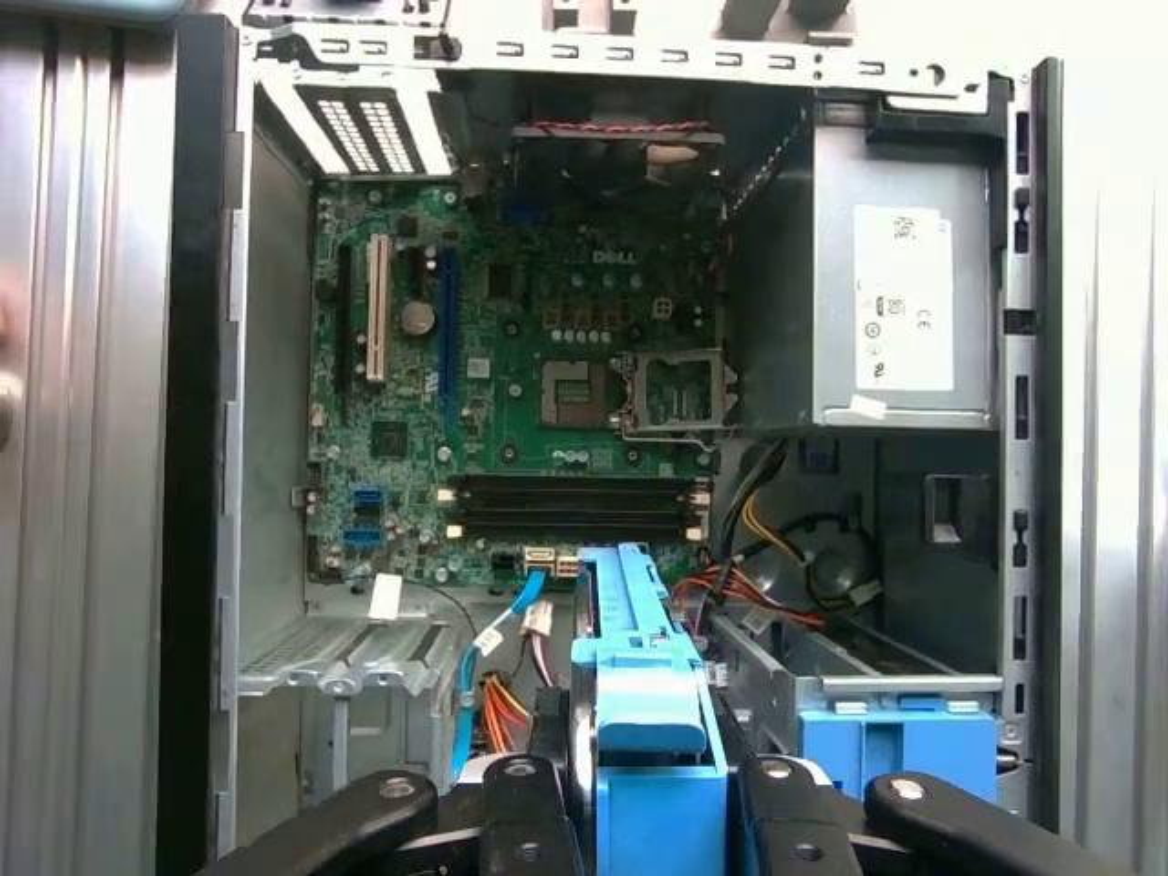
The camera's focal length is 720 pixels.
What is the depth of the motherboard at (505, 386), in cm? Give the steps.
Actual span ≈ 24.8 cm
Edge pixels: (310, 380), (730, 393)
Span in the image = √((730 - 310)² + (393 - 380)²) = 420 px
Depth = focal length × actual span / span in the image = 720 × 24.8 / 420 = 42.5 cm
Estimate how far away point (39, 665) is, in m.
0.434
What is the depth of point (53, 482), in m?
0.437
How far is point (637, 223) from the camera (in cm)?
44.2
